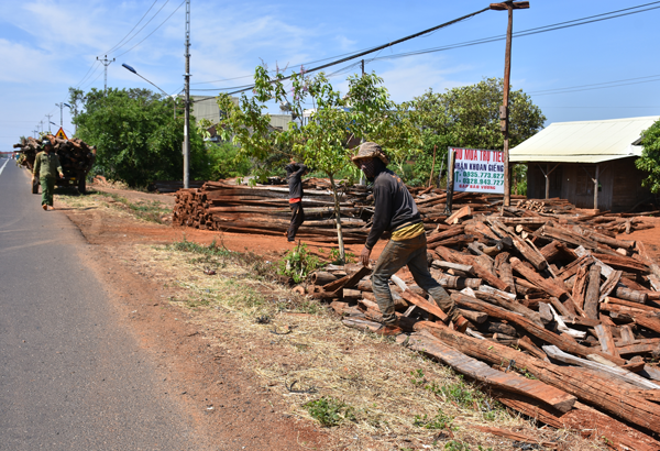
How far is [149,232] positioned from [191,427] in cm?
921

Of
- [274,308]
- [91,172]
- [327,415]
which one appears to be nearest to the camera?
[327,415]

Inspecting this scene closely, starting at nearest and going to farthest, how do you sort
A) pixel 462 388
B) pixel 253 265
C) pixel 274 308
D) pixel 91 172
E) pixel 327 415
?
1. pixel 327 415
2. pixel 462 388
3. pixel 274 308
4. pixel 253 265
5. pixel 91 172

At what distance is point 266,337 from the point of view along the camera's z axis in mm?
5184

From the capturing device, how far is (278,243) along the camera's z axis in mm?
11781

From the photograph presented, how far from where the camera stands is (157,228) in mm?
13023

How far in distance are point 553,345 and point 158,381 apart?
4.33 metres

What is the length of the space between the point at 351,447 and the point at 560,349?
352 centimetres

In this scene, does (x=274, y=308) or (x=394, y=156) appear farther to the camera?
(x=394, y=156)

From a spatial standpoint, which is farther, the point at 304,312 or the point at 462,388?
the point at 304,312

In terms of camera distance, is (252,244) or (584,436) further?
(252,244)

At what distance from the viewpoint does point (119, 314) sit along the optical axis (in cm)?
575

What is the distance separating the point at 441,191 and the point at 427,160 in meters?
15.0

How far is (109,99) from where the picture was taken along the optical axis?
1218 inches

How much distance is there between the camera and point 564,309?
683cm

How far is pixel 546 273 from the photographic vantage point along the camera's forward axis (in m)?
8.24

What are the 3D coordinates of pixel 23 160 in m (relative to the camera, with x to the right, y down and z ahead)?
(-15.86, -3.39, 25.44)

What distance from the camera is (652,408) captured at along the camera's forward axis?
375 cm

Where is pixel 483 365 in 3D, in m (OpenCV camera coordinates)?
(1.39, 1.27, 4.44)

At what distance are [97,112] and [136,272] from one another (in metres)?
24.1

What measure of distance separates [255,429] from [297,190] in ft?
26.9

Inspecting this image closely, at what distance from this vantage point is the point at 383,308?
5465 mm

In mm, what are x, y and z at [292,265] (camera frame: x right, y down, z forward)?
(-626, 662, 8109)
